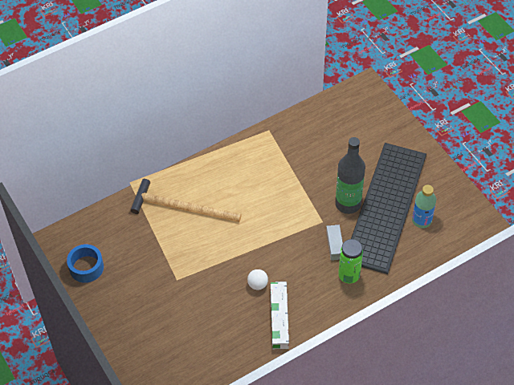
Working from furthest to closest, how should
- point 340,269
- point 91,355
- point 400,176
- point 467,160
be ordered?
point 467,160
point 400,176
point 340,269
point 91,355

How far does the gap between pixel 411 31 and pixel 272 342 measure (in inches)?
82.94

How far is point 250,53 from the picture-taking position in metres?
3.722

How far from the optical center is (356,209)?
10.937ft

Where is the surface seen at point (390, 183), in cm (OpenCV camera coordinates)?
(39.2, -2.7, 338.2)

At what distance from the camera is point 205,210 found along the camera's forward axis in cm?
332.4

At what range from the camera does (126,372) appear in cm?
306.6

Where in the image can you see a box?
(279, 315)

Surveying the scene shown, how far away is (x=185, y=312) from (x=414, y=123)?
939 mm

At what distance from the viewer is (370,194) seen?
3.361 meters

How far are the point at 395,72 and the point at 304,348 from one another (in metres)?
2.401

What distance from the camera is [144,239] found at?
3299 mm

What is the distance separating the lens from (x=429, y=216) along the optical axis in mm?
3266

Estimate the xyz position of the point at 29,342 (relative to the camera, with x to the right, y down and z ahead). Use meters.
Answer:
(-0.790, 0.522, 3.998)

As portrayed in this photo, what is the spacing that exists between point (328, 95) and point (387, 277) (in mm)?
669

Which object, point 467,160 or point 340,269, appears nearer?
point 340,269

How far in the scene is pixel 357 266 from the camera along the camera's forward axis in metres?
3.138

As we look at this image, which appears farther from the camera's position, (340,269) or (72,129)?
(72,129)
